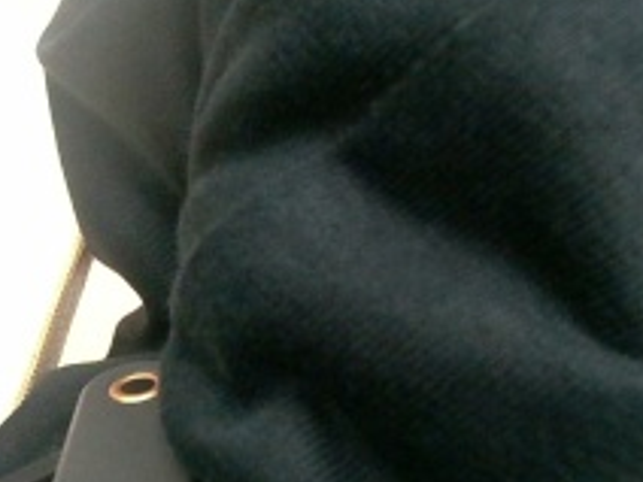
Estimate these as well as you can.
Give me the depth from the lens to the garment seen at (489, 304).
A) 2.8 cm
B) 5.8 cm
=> B
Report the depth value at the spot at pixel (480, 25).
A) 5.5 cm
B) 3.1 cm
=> A
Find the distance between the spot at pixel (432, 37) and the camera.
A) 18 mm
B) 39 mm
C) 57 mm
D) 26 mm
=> C
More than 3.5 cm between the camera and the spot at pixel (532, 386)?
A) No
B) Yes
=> B
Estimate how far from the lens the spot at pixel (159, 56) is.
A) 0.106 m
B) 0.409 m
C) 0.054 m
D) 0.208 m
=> A
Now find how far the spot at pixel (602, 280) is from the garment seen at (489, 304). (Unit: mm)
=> 10 mm.
